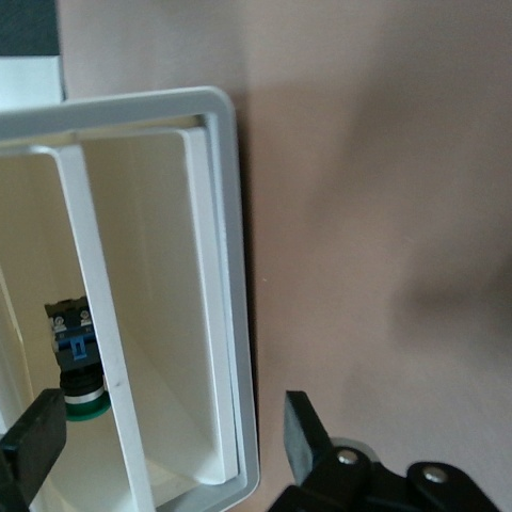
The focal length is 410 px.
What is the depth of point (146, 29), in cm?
30.8
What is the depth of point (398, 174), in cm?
14.5
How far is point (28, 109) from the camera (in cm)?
17.5
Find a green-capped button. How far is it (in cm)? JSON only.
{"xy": [76, 368], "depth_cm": 25.4}
